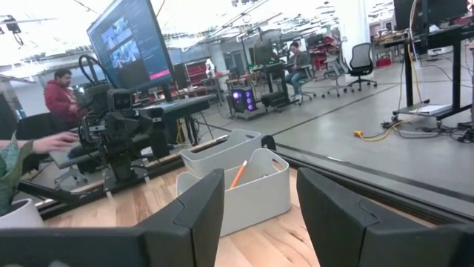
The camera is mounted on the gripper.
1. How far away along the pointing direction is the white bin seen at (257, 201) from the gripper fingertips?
About 0.235 m
